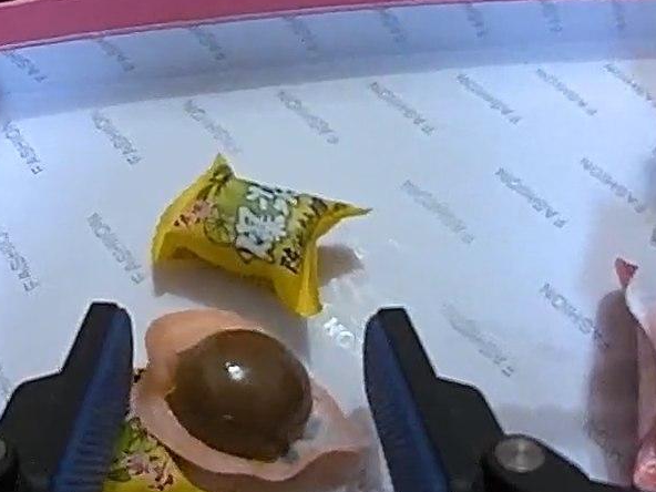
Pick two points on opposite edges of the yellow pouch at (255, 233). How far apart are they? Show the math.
Actual size ≈ 3.5 cm
Edges: (172, 202), (317, 256)
Size in pixels = √((317 − 172)² + (256 − 202)²) = 155 px
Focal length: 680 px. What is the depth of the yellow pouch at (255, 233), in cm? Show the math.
Depth = focal length × actual size ÷ size in pixels = 680 × 3.5 ÷ 155 = 15.4 cm
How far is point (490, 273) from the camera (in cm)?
15.4
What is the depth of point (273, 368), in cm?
11.9
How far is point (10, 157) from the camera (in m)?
0.182
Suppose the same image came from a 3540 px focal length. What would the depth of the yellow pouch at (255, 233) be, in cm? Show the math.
Depth = focal length × actual size ÷ size in pixels = 3540 × 3.5 ÷ 155 = 79.9 cm
